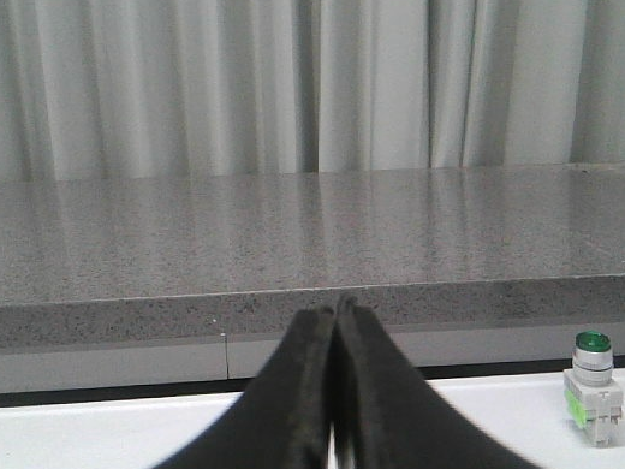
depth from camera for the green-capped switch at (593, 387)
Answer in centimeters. 43.7 centimeters
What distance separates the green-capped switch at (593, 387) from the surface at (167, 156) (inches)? 35.5 inches
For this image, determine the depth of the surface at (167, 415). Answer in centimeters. 51.8 centimeters
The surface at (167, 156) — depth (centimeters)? 114.7 centimeters
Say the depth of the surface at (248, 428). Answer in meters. 0.076 meters
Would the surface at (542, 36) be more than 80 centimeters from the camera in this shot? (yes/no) yes
